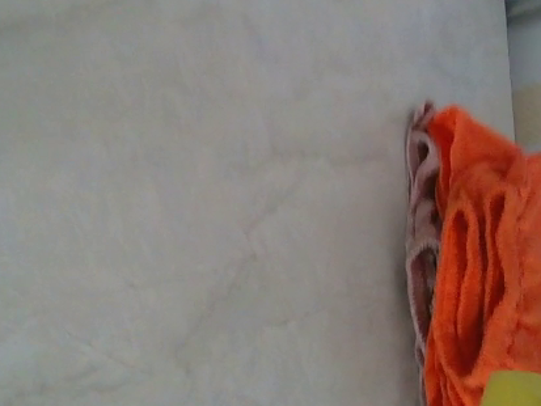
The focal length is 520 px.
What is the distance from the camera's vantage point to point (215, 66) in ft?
1.147

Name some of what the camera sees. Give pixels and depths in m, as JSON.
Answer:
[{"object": "orange shorts", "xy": [495, 282], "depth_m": 0.427}]

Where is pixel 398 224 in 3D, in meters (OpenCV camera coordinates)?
(0.117, 0.020, 0.488)

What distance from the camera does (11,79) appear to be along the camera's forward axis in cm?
24.8

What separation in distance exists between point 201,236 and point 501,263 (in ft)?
0.823

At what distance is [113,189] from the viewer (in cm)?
28.2

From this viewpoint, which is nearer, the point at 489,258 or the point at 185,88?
the point at 185,88

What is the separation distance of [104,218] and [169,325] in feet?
0.243

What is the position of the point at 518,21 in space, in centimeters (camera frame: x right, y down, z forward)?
(35.7, -26.3, 78.0)

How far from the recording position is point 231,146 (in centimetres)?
35.0

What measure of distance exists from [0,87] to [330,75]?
276mm

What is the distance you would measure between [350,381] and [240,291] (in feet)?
0.442

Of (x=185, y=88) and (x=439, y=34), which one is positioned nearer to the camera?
(x=185, y=88)

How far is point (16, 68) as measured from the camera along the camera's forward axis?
0.821ft

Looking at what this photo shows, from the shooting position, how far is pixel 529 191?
468 mm

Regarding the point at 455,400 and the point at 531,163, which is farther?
the point at 531,163

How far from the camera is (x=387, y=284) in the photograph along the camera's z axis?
0.462 meters

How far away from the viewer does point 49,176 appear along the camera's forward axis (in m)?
0.256
